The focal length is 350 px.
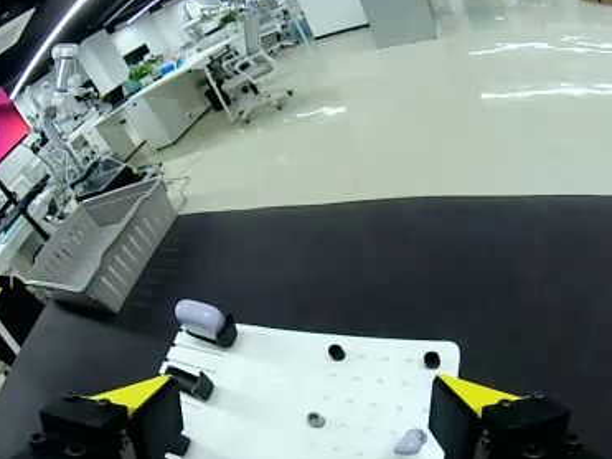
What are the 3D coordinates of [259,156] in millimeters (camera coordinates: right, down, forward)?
(-333, -532, 2473)

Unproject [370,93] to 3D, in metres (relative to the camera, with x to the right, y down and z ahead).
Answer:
(0.497, -1.085, 2.588)

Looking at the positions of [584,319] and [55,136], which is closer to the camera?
[584,319]

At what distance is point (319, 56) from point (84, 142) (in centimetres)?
307.1

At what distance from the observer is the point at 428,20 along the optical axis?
3.026 m

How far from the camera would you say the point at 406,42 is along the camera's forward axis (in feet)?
10.699

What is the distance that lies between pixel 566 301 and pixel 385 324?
164mm

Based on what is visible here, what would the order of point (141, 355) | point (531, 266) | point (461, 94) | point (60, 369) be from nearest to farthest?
point (531, 266), point (141, 355), point (60, 369), point (461, 94)

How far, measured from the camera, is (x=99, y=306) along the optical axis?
46.8 cm

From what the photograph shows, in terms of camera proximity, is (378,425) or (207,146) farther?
(207,146)

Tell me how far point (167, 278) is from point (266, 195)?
1.606m

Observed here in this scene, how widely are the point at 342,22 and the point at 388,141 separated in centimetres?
330.5

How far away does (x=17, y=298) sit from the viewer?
1277mm

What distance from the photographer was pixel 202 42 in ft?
13.215

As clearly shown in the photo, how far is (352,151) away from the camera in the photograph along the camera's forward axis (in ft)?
6.739

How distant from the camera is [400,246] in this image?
0.348m

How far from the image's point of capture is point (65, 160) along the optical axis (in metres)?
2.400

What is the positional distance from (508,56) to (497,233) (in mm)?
2951

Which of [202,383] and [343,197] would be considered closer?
[202,383]

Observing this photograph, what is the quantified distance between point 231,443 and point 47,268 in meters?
0.601

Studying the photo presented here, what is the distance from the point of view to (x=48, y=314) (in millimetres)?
556

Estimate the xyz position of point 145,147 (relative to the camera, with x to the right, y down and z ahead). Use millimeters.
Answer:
(-2030, -1071, 4046)

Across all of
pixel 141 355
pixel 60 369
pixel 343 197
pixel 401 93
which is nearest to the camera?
pixel 141 355
